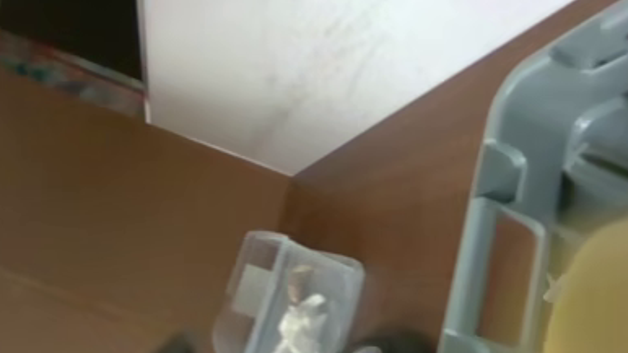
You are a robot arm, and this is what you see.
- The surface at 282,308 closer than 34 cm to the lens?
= No
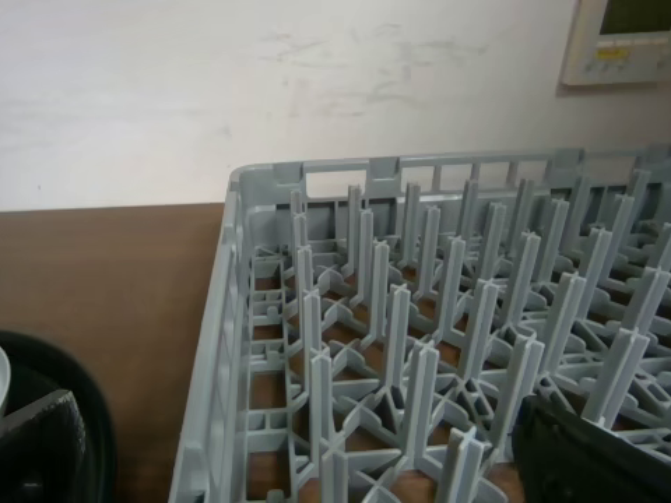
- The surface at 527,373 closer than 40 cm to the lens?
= Yes
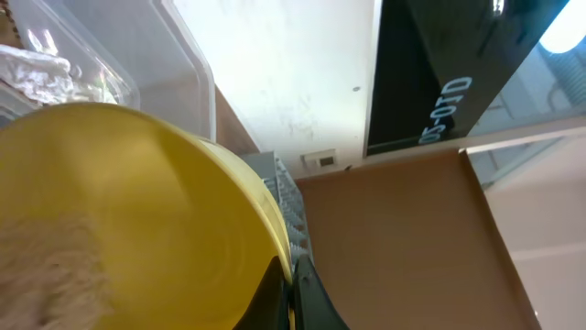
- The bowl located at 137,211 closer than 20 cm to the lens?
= Yes
